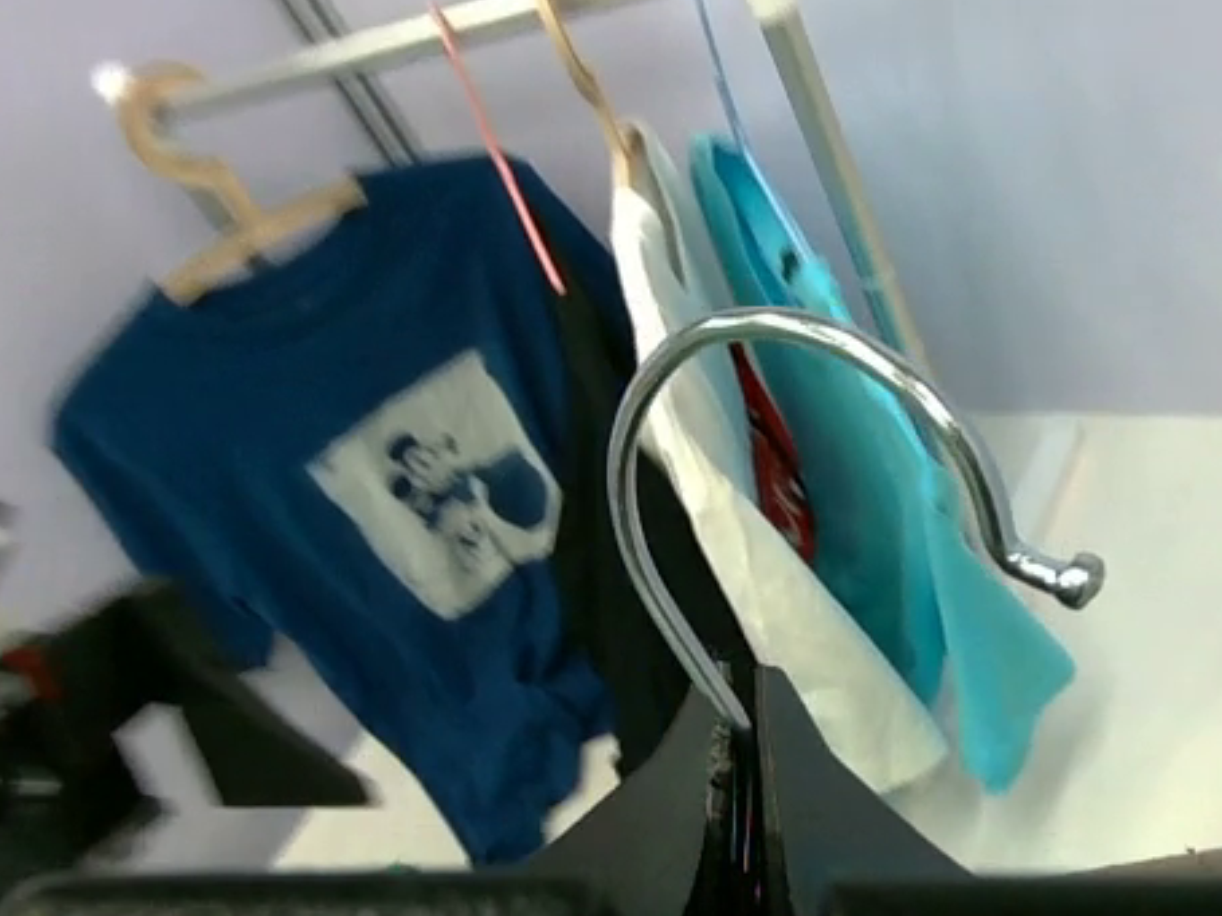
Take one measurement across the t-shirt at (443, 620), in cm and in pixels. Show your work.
Actual size ≈ 47.1 cm
Endpoints: (255, 274), (546, 809)
Size in the image = √((546 − 255)² + (809 − 274)²) = 609 px
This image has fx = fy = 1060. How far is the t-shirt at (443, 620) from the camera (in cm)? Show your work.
Distance = focal length × actual size / size in the image = 1060 × 47.1 / 609 = 82.0 cm
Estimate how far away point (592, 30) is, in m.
0.825
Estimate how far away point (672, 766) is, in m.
0.105
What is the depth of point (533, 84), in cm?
88.7
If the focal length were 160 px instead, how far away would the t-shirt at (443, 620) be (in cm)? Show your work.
Distance = focal length × actual size / size in the image = 160 × 47.1 / 609 = 12.4 cm
